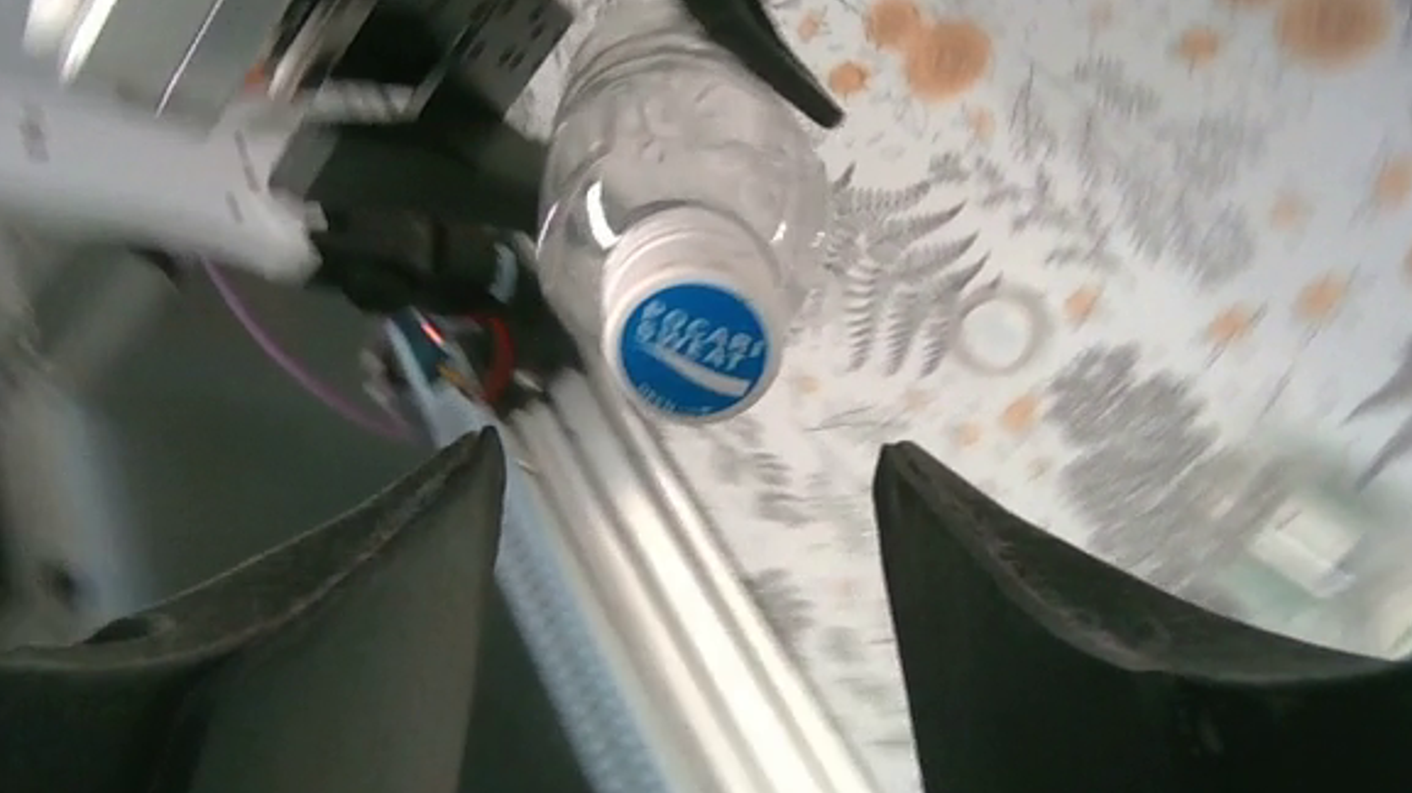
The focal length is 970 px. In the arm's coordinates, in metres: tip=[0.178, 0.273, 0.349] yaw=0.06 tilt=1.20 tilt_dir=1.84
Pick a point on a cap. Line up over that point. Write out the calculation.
Cap: pixel (688, 346)
Where the gripper would land: (1056, 559)
Error right in the image: about 0.000 m
Error up in the image: about 0.018 m
Image right, in the arm's axes = (cos(yaw), sin(yaw)) = (cos(0.06), sin(0.06)) = (0.998, 0.060)
Image up, in the arm's axes = (-sin(yaw), cos(yaw)) = (-0.060, 0.998)
Move = error right * image right + error up * image up = 0.000 * (0.998, 0.060) + 0.018 * (-0.060, 0.998) = (-0.001, 0.018) m
New position = tip + move = (0.178, 0.273) + (-0.001, 0.018) = (0.177, 0.291) m
Length of the move = sqrt((-0.001)^2 + 0.018^2) = 0.018 m
Lined up before moving (within 0.02 m)? 0.018 < 0.02, so yes
